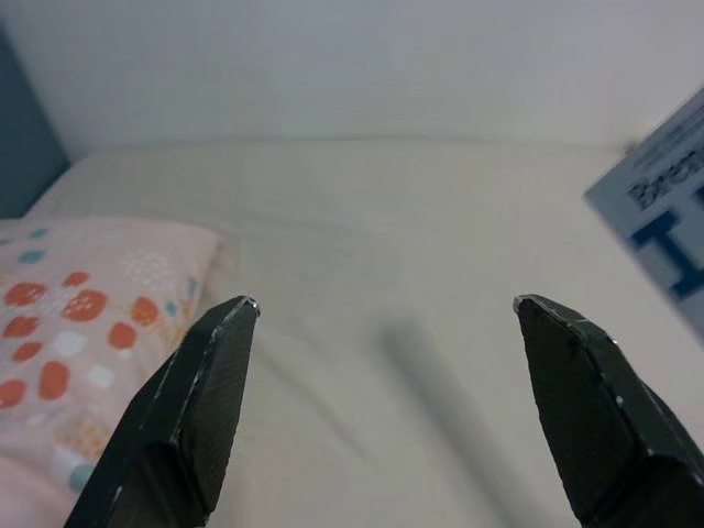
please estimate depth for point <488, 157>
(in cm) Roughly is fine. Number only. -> 86
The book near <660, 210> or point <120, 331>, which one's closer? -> book near <660, 210>
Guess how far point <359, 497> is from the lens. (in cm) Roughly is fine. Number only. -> 42
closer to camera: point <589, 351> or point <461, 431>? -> point <589, 351>
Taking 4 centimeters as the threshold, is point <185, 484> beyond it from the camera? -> yes
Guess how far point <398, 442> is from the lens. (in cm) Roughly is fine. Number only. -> 45
